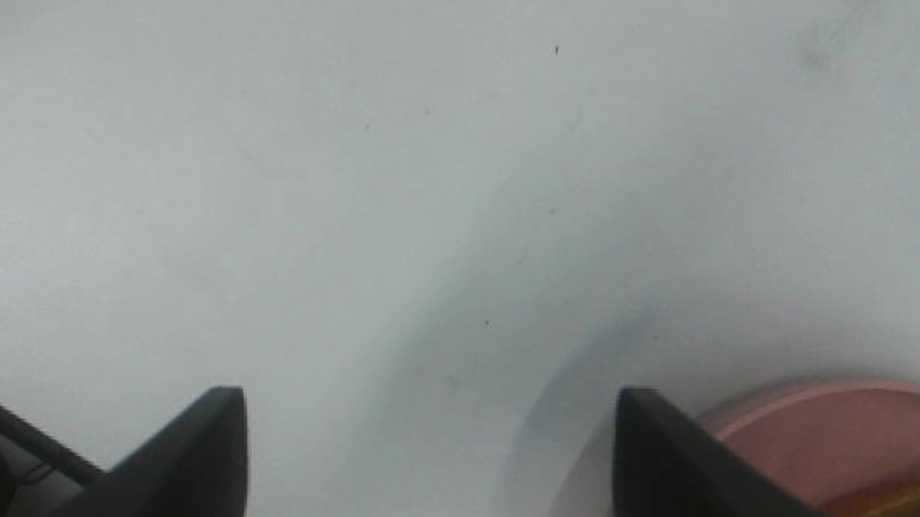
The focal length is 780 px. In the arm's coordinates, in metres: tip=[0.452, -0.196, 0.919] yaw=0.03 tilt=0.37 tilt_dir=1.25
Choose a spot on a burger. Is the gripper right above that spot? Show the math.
Burger: pixel (891, 508)
Going straight down, the gripper lands at: (363, 314)
Gap right in the image ≈ 0.190 m
Gap up in the image ≈ -0.069 m
Image right, in the arm's axes = (cos(yaw), sin(yaw)) = (cos(0.03), sin(0.03)) = (1.000, 0.030)
Image up, in the arm's axes = (-sin(yaw), cos(yaw)) = (-0.030, 1.000)
Move = gap right * image right + gap up * image up = 0.190 * (1.000, 0.030) + (-0.069) * (-0.030, 1.000) = (0.192, -0.063) m
Target = tip + move = (0.452, -0.196) + (0.192, -0.063) = (0.644, -0.259) m
Distance to move = sqrt(0.192^2 + (-0.063)^2) = 0.202 m
Lined up (within 0.02 m)? 0.202 >= 0.02, so no
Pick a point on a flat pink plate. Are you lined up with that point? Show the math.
Flat pink plate: pixel (786, 441)
Going straight down, the gripper lands at: (363, 314)
Gap right in the image ≈ 0.160 m
Gap up in the image ≈ -0.049 m
Image right, in the arm's axes = (cos(yaw), sin(yaw)) = (cos(0.03), sin(0.03)) = (1.000, 0.030)
Image up, in the arm's axes = (-sin(yaw), cos(yaw)) = (-0.030, 1.000)
Move = gap right * image right + gap up * image up = 0.160 * (1.000, 0.030) + (-0.049) * (-0.030, 1.000) = (0.161, -0.044) m
Target = tip + move = (0.452, -0.196) + (0.161, -0.044) = (0.613, -0.240) m
Distance to move = sqrt(0.161^2 + (-0.044)^2) = 0.167 m
Lined up (within 0.02 m)? 0.167 >= 0.02, so no
